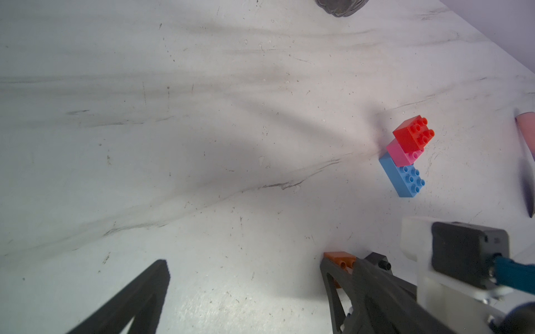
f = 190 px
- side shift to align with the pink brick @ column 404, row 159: right: 18 centimetres
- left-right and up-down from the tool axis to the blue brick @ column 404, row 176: right: 20 centimetres; down: 5 centimetres
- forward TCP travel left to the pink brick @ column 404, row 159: 16 centimetres
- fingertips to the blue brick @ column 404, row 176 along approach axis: 17 centimetres
